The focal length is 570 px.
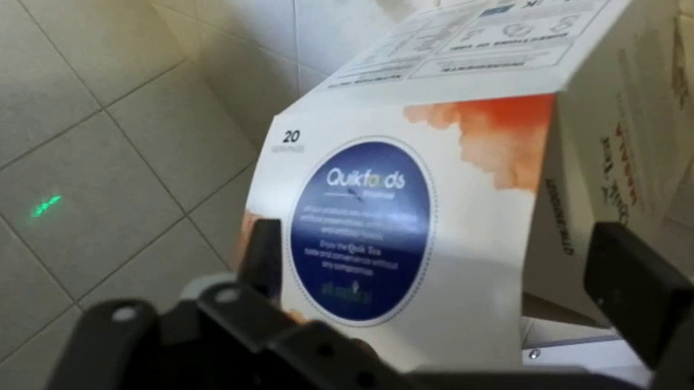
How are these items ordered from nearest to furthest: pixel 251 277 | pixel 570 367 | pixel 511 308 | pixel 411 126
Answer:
pixel 251 277, pixel 511 308, pixel 411 126, pixel 570 367

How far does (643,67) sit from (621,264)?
0.358ft

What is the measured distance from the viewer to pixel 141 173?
451 millimetres

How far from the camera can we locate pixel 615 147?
20.2cm

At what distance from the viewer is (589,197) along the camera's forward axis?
18.5 centimetres

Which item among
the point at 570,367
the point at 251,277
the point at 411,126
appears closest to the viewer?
the point at 251,277

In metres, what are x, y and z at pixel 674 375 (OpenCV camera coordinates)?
(0.049, 0.027, 0.088)

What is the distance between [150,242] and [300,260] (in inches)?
10.65

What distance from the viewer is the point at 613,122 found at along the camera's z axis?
7.88 inches

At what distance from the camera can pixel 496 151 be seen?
0.571ft

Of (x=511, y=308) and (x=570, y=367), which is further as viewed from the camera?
(x=570, y=367)

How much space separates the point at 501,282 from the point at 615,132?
0.079 meters

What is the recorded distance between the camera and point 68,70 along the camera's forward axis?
433 millimetres

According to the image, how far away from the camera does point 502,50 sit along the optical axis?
21.7cm

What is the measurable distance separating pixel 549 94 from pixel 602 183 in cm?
4.2

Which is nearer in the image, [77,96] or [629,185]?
[629,185]

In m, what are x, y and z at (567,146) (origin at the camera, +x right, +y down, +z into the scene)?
(0.067, -0.015, 0.178)

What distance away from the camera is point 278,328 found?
0.327ft

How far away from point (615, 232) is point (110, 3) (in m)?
0.448

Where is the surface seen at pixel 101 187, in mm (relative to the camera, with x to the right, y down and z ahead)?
(-188, -6, 429)

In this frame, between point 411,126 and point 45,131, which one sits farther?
point 45,131

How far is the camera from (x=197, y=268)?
1.524 feet

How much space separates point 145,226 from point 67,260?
0.062 metres
